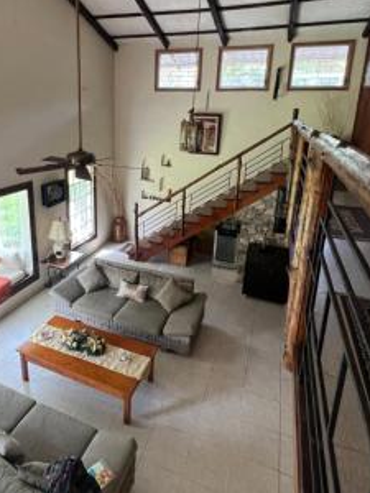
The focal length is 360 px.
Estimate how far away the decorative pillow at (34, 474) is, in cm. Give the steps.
Endpoints: (16, 468), (47, 468)
True size ≈ 21.5 cm
Size in pixels = 47 - 16 = 31 px
Depth = focal length · true size / size in pixels = 360 · 21.5 / 31 = 249.7 cm
